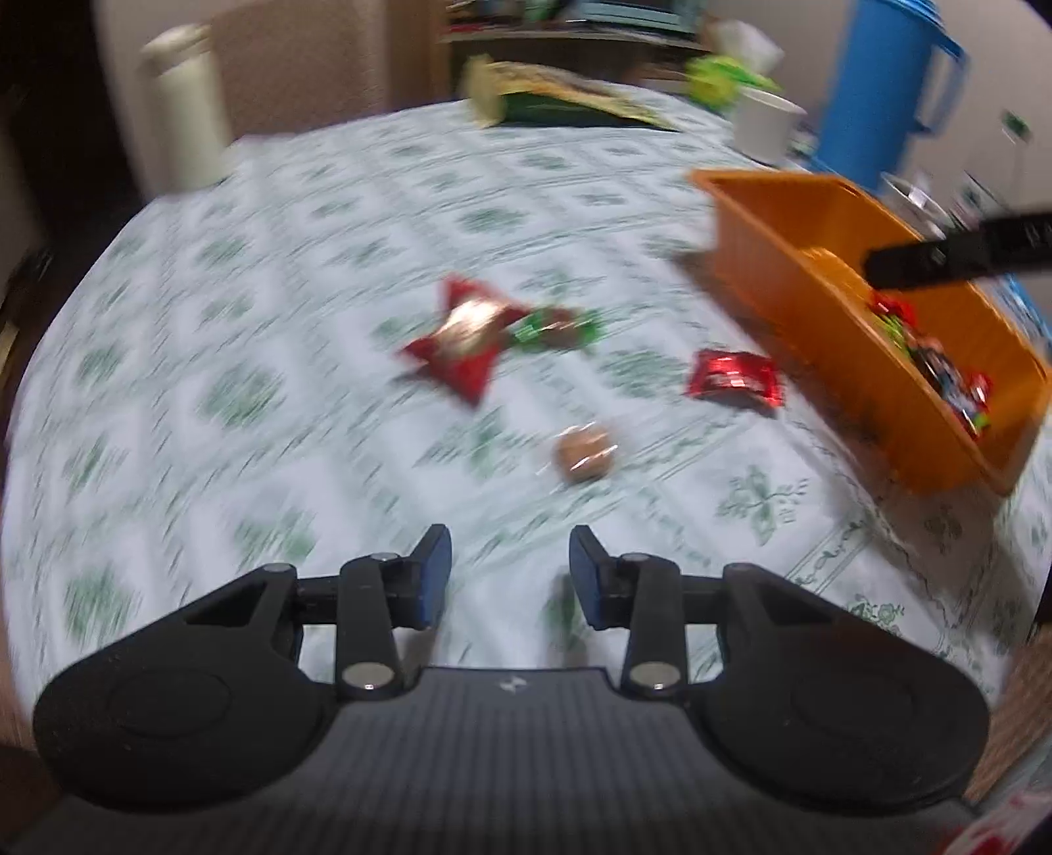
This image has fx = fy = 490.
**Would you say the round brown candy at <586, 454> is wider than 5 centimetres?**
no

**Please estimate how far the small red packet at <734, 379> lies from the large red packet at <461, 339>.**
Straight line: 13.8 centimetres.

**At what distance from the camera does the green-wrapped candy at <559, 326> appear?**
Estimated at 25.0 centimetres.

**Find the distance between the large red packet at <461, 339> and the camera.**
Close to 22.5 centimetres.

